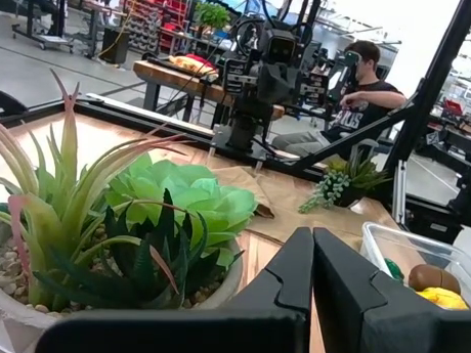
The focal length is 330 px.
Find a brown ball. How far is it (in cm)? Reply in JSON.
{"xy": [426, 276], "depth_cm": 44.1}
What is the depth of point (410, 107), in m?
0.738
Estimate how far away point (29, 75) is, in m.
3.584
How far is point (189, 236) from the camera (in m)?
0.156
